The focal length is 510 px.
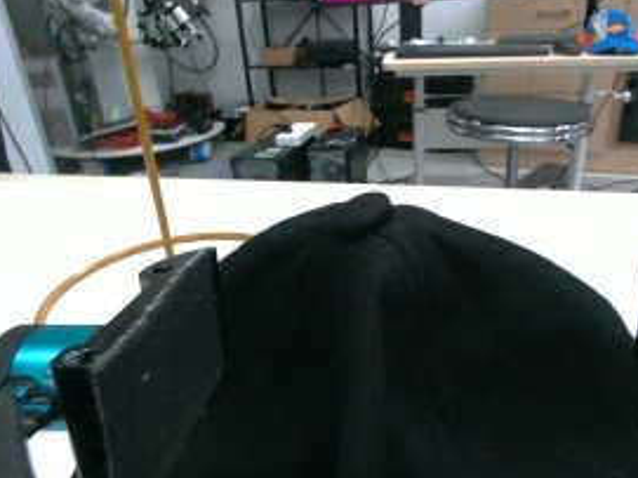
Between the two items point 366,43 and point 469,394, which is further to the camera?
point 366,43

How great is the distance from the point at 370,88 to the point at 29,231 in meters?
2.648

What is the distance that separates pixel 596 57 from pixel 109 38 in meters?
2.450

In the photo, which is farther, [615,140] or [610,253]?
[615,140]

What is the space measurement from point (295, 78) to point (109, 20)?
1.121m

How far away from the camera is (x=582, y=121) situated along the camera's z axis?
3.402 ft

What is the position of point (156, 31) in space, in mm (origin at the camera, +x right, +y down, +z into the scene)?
(-872, -1126, 2924)

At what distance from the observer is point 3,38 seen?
243.1 centimetres

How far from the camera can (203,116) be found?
10.709ft

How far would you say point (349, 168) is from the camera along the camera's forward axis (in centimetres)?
186.0

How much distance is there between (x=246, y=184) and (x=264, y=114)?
233.7 centimetres

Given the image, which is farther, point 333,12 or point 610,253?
point 333,12

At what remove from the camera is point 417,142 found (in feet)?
6.086

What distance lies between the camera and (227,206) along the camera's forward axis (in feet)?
1.549

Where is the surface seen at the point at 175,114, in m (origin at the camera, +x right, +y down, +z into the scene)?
(-0.817, -0.719, 3.085)

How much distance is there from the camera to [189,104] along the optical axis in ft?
10.961

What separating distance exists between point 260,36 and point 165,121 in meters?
0.914

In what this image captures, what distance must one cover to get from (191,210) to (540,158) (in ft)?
7.876

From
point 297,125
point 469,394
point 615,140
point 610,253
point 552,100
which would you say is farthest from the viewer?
point 615,140

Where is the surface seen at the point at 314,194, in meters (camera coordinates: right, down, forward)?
(-0.003, -0.041, 0.483)

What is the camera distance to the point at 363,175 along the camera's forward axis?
6.653ft

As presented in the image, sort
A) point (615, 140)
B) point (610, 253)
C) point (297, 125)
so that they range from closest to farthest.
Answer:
point (610, 253), point (297, 125), point (615, 140)

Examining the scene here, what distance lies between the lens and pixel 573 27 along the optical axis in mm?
2219
